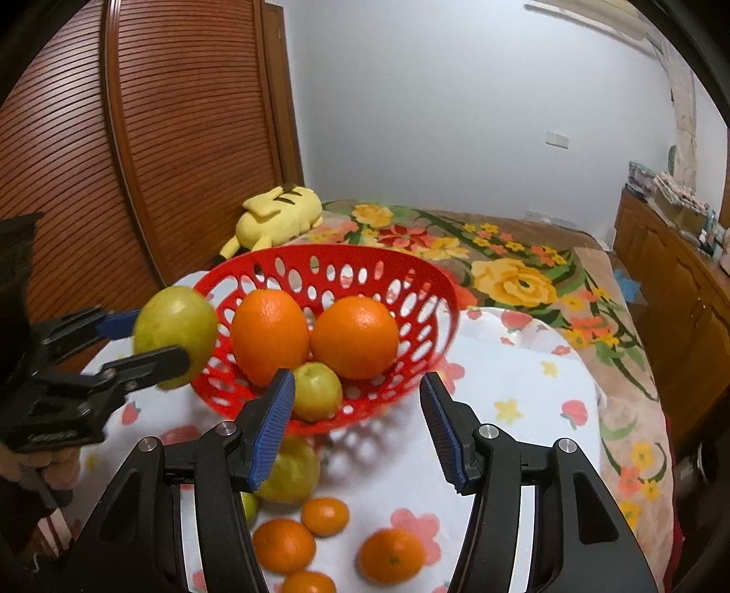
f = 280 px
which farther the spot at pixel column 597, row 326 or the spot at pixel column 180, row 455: the spot at pixel column 597, row 326
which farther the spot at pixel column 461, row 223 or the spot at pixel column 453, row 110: the spot at pixel column 453, row 110
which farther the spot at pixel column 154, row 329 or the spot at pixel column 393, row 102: the spot at pixel column 393, row 102
